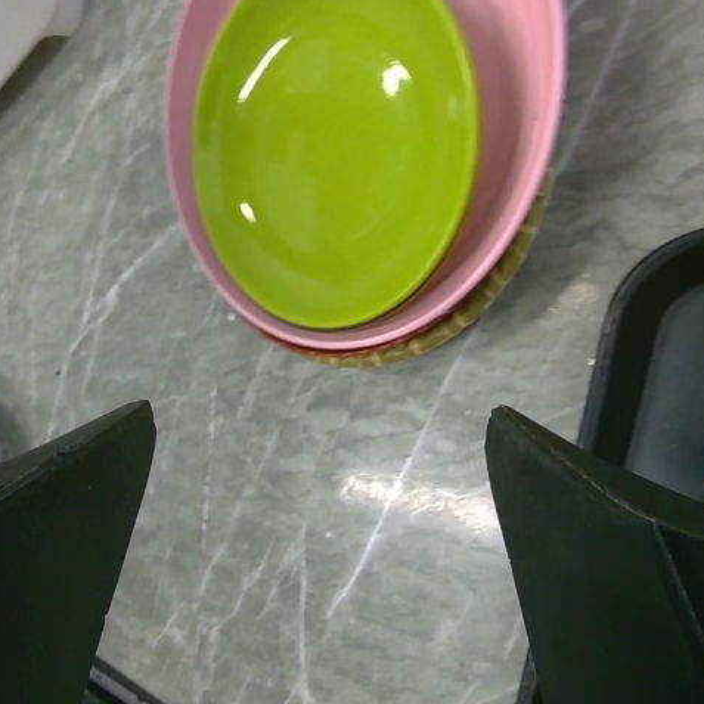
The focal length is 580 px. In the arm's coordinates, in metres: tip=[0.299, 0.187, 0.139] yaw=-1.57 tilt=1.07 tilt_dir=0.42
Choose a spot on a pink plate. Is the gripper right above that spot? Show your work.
Pink plate: pixel (512, 33)
Going straight down, the gripper lands at: (502, 402)
Gap right in the image ≈ 0.027 m
Gap up in the image ≈ 0.130 m
Image right, in the arm's axes = (cos(yaw), sin(yaw)) = (cos(-1.57), sin(-1.57)) = (0.001, -1.000)
Image up, in the arm's axes = (-sin(yaw), cos(yaw)) = (1.000, 0.001)
Move = gap right * image right + gap up * image up = 0.027 * (0.001, -1.000) + 0.130 * (1.000, 0.001) = (0.130, -0.027) m
Goal = tip + move = (0.299, 0.187) + (0.130, -0.027) = (0.429, 0.160) m
Length of the move = sqrt(0.130^2 + (-0.027)^2) = 0.133 m
Lined up (within 0.02 m)? 0.133 >= 0.02, so no
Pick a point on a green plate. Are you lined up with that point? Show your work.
Green plate: pixel (335, 121)
Going straight down, the gripper lands at: (502, 402)
Gap right in the image ≈ -0.051 m
Gap up in the image ≈ 0.119 m
Image right, in the arm's axes = (cos(yaw), sin(yaw)) = (cos(-1.57), sin(-1.57)) = (0.001, -1.000)
Image up, in the arm's axes = (-sin(yaw), cos(yaw)) = (1.000, 0.001)
Move = gap right * image right + gap up * image up = -0.051 * (0.001, -1.000) + 0.119 * (1.000, 0.001) = (0.119, 0.051) m
Goal = tip + move = (0.299, 0.187) + (0.119, 0.051) = (0.418, 0.238) m
Length of the move = sqrt(0.119^2 + 0.051^2) = 0.129 m
Lined up (within 0.02 m)? 0.129 >= 0.02, so no
